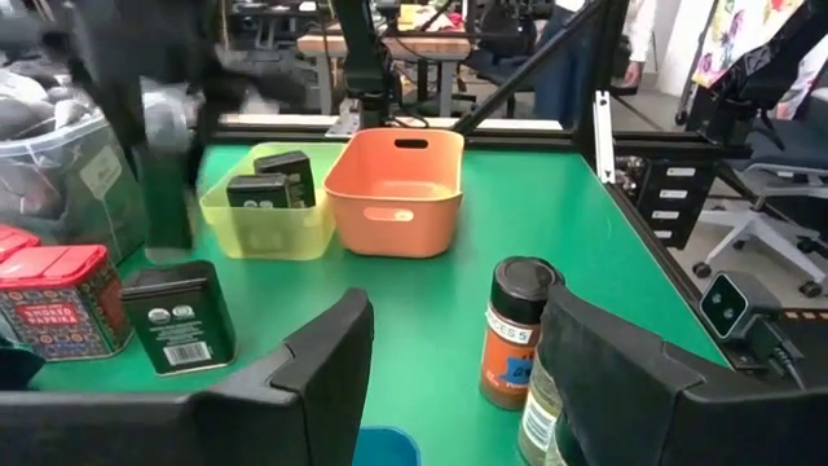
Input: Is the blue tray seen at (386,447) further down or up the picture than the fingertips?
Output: down
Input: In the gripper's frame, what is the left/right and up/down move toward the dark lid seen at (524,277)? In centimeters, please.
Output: right by 5.6, then down by 5.8
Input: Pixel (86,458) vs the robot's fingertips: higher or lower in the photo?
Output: lower
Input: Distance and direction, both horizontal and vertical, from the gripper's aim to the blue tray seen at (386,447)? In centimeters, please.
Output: left by 2.7, then down by 12.3
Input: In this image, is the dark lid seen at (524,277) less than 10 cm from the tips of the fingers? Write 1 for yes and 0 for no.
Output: 0
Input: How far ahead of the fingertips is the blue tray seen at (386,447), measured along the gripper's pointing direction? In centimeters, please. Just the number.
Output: 7.2
